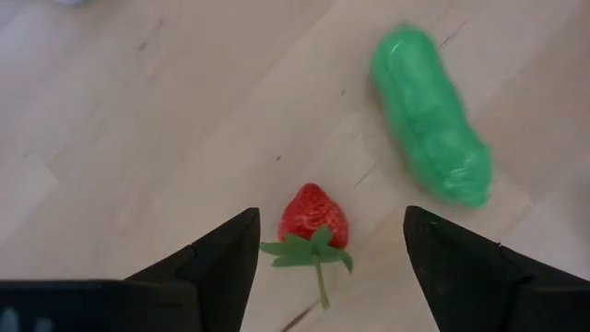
<question>Ranking the objects by how close they appear to the image's bottom edge, closest first, does the strawberry at pixel x=312, y=214 rank above the green pepper at pixel x=429, y=115?</question>
<answer>Yes</answer>
<question>Suppose a straight sweep across the picture passes the strawberry at pixel x=312, y=214 and then the green pepper at pixel x=429, y=115. Does it end on the left or right side?</question>
<answer>Right</answer>
<question>Which would be the incorrect pick if the instruction was 'take the one on the left in this view', the green pepper at pixel x=429, y=115 or the strawberry at pixel x=312, y=214?</question>
<answer>The green pepper</answer>
<question>If the robot must leave behind whichever item appears nearer the top of the photo, which of the strawberry at pixel x=312, y=214 or the green pepper at pixel x=429, y=115 does it take?</question>
<answer>The strawberry</answer>
